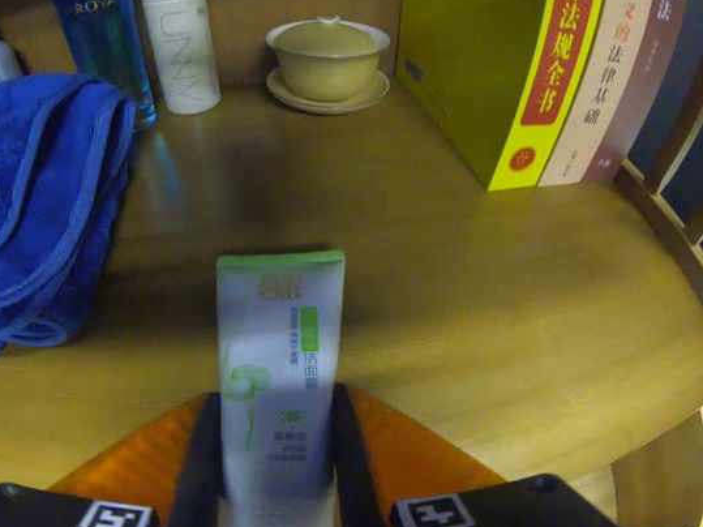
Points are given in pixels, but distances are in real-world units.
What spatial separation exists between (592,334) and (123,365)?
0.244 meters

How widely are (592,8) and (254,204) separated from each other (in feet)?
0.798

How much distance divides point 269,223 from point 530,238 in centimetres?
15.9

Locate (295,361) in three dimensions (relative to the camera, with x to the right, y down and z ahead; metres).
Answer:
(-0.016, 0.034, 0.125)

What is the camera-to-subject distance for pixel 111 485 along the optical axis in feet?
0.245

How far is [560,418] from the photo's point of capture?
0.178 meters

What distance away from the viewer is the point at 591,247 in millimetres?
245

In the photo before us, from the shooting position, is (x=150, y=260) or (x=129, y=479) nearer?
(x=129, y=479)

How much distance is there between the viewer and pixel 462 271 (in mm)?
230

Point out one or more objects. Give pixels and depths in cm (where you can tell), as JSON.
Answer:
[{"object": "tall blue bottle", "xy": [97, 22], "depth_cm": 20.6}, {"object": "white pump bottle", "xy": [180, 22]}, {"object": "saucer", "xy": [344, 106], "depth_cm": 30.9}]

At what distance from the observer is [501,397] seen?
0.609 feet

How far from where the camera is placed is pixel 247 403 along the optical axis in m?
0.119

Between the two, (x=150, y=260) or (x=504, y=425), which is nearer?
(x=504, y=425)

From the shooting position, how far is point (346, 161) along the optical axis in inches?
11.28

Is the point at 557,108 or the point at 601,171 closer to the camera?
the point at 557,108

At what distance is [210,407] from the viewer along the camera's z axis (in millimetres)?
127

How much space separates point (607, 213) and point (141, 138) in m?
0.362

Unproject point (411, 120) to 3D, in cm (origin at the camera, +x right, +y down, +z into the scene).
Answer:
(5.1, -12.9, 32.3)
